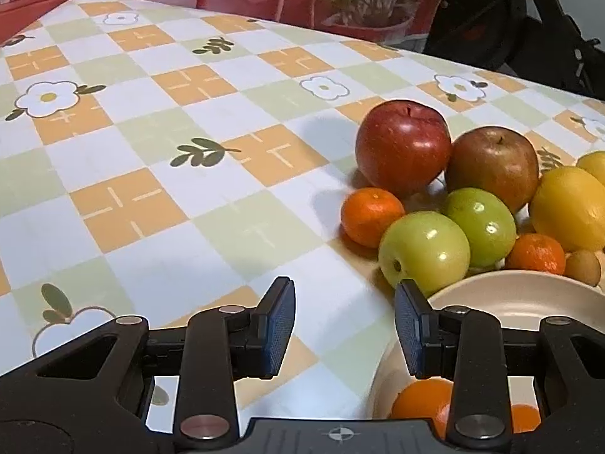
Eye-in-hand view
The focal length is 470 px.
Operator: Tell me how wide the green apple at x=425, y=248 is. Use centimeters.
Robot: about 4.6 centimeters
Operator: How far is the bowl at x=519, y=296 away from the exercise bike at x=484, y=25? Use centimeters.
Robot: about 130.4 centimeters
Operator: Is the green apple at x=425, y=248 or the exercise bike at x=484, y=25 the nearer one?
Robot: the green apple
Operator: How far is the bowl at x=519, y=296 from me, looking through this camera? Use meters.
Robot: about 0.242 meters
